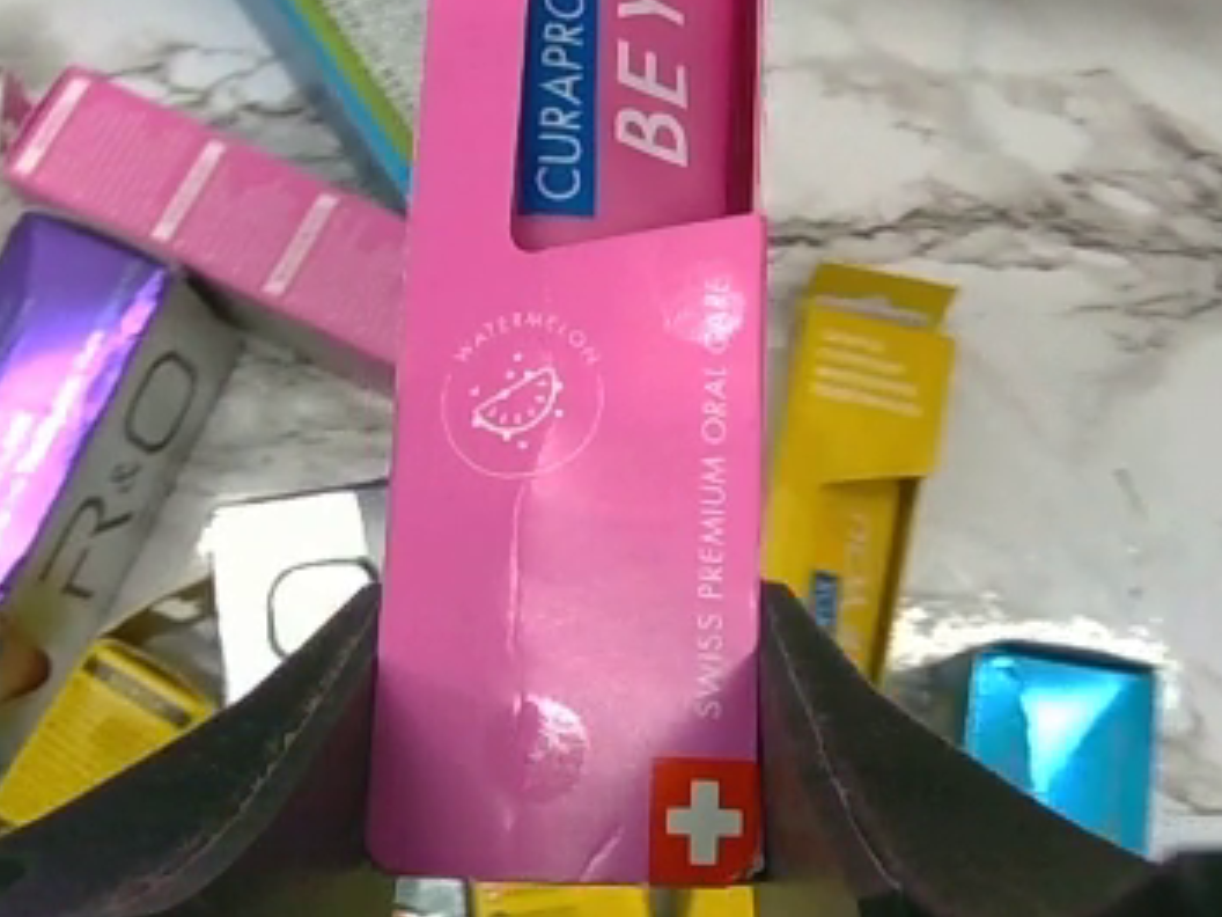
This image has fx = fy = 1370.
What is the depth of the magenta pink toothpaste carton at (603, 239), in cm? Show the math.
Physical size ~ 3.4 cm
Endpoints: (411, 237), (762, 242)
Apparent size = sqrt((762 - 411)**2 + (242 - 237)**2) = 351 px
Distance = focal length * physical size / apparent size = 1370 * 3.4 / 351 = 13.3 cm
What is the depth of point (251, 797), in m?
0.089
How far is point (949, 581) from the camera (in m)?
0.337
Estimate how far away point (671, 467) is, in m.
0.128
